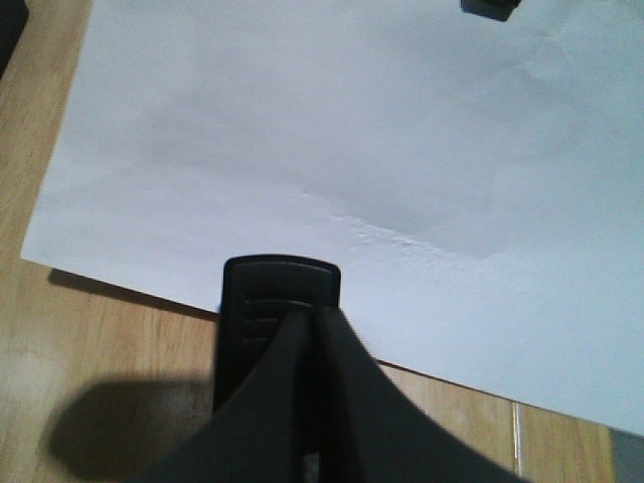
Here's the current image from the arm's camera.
Compute the depth of the spot at 393,442 in camera coordinates. Answer in metres. Number only.
Answer: 0.067
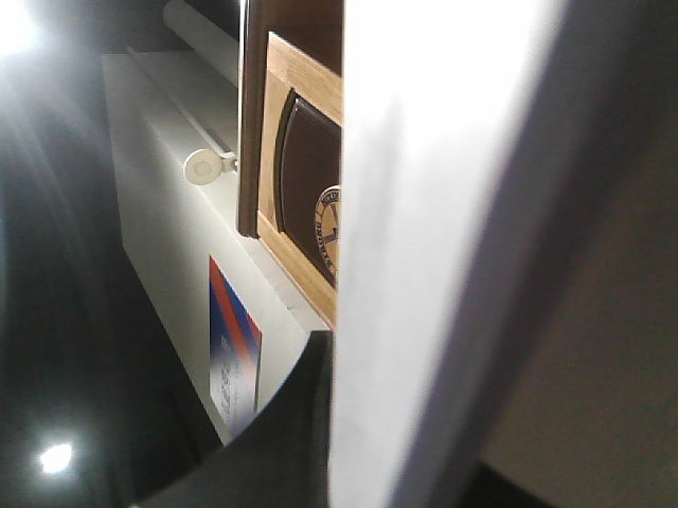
Compute the depth of the spot at 146,144 in camera coordinates. Answer in metres. Number only.
Answer: 1.811
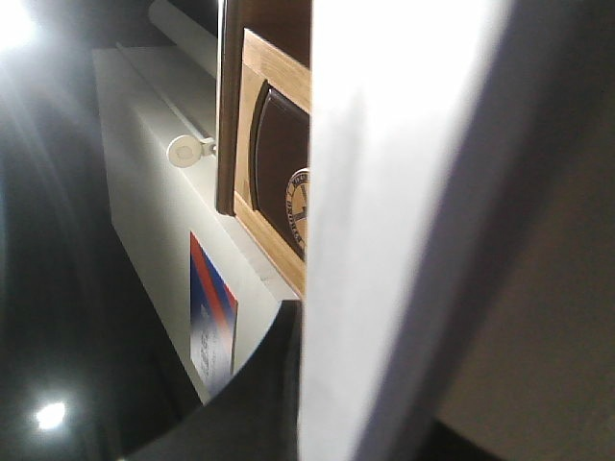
Compute the depth of the spot at 259,273 in camera coordinates. Answer in metres. Number only.
Answer: 1.155
